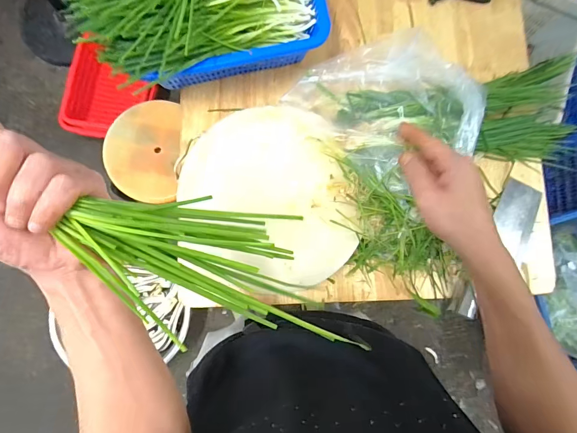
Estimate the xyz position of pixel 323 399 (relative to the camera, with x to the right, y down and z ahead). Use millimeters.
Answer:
(33, 170, 308)

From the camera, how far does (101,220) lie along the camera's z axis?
24.2 cm

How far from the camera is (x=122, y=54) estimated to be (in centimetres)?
55.7

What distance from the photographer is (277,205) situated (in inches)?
24.90

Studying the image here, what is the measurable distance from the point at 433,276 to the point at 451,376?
0.891 meters

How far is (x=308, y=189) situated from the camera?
0.647m

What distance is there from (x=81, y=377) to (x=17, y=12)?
1810 millimetres

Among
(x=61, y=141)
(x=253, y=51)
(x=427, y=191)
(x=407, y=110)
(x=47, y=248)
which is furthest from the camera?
(x=61, y=141)

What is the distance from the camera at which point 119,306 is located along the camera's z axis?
0.939ft

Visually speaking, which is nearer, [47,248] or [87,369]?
[47,248]

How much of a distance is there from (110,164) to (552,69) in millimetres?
1138

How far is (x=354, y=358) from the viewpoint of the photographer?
1.180 feet

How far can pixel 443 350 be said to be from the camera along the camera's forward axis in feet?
4.476

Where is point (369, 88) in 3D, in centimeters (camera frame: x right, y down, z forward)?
(17.3, -27.5, 71.2)

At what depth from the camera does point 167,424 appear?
0.962 feet

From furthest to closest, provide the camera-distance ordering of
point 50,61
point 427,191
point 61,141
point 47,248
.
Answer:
point 50,61, point 61,141, point 427,191, point 47,248

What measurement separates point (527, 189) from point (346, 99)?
43.2 centimetres

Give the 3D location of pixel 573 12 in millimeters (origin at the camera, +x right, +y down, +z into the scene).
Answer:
(1145, -822, 1338)

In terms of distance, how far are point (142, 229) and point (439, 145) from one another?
0.956 ft

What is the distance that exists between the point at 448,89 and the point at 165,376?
0.662 meters

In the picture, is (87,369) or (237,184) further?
(237,184)

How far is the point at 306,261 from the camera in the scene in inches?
24.93
